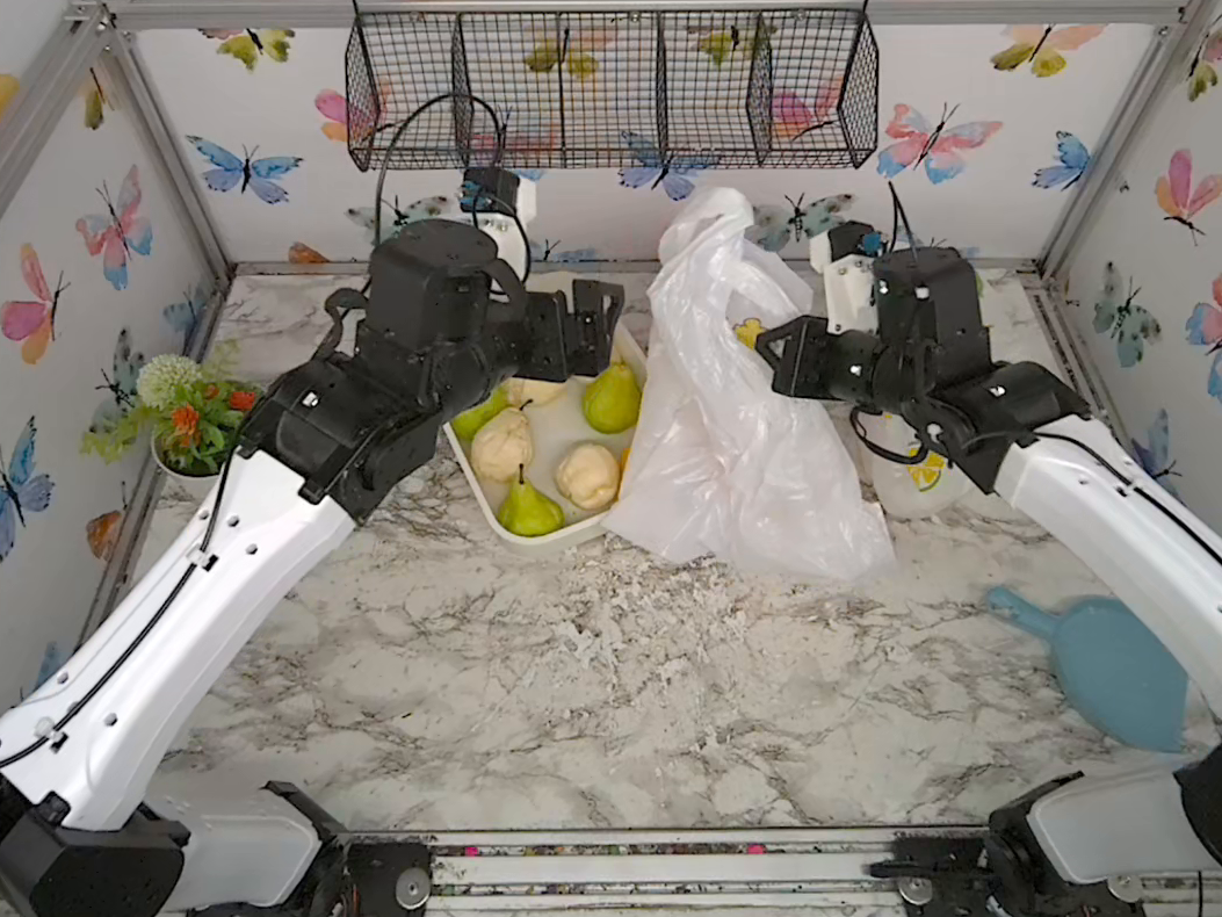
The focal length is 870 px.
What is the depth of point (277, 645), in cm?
89.4
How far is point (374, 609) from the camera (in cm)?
92.0
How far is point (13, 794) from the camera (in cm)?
38.4
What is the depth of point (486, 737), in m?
0.839
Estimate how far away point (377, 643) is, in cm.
89.5
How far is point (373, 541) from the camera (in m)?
0.969
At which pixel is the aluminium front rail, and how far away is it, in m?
(581, 887), 0.766 m
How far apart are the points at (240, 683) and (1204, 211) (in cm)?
114.3
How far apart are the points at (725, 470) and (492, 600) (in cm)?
30.3
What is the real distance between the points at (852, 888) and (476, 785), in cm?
34.6
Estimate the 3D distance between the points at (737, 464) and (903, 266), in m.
0.254
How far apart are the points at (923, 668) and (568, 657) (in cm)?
35.8
